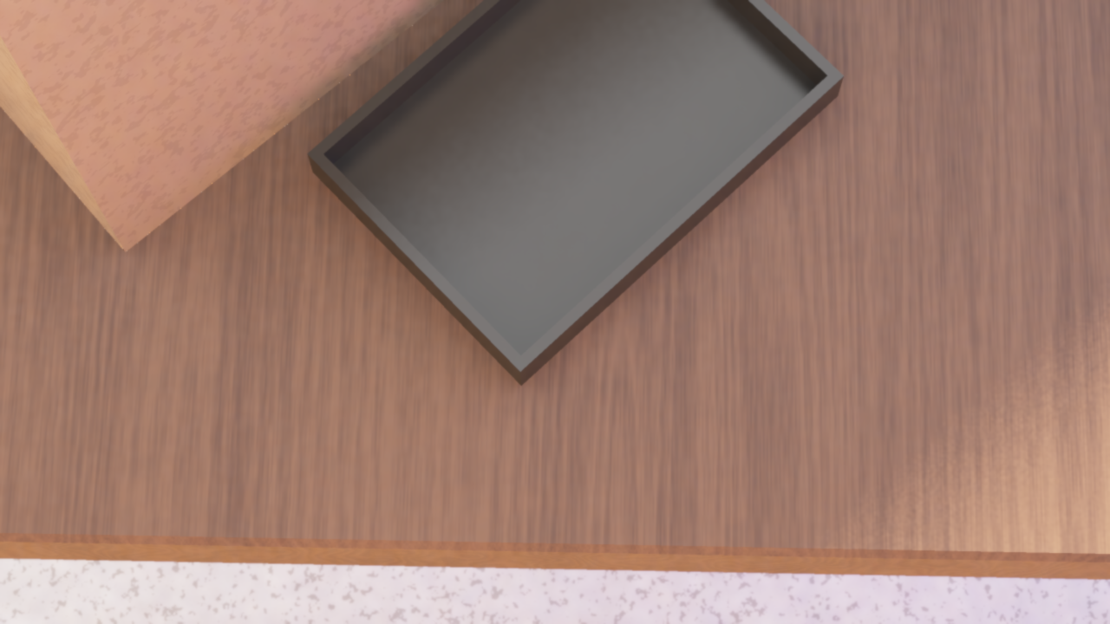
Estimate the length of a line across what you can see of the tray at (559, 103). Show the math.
Real size ≈ 8.6 cm
Endpoints: (473, 9), (682, 237)
Apparent size = √((682 - 473)² + (237 - 9)²) = 309 px
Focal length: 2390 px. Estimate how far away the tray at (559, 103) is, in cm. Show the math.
Depth = focal length · real size / apparent size = 2390 · 8.6 / 309 = 66.5 cm
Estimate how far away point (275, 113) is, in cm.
65.6
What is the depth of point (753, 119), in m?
0.67
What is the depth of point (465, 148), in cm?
66.3
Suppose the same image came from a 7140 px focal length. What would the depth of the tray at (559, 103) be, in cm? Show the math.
Depth = focal length · real size / apparent size = 7140 · 8.6 / 309 = 198.7 cm
